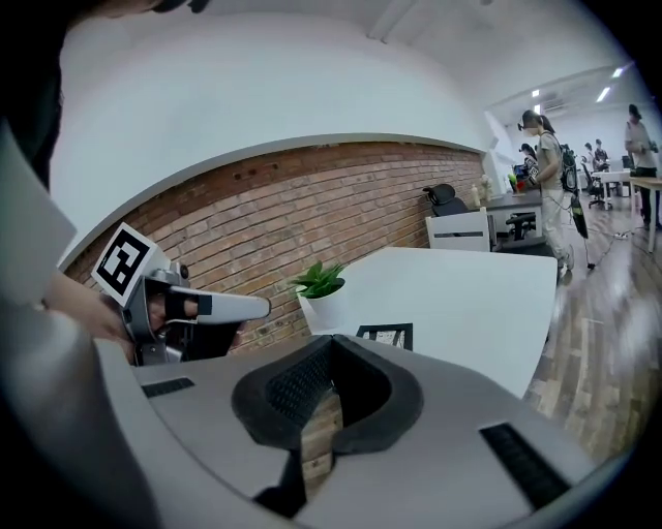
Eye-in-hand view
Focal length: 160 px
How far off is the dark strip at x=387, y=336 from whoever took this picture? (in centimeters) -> 29 cm.
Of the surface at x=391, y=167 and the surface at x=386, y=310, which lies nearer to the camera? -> The surface at x=386, y=310.
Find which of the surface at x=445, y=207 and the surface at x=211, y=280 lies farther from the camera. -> The surface at x=445, y=207.
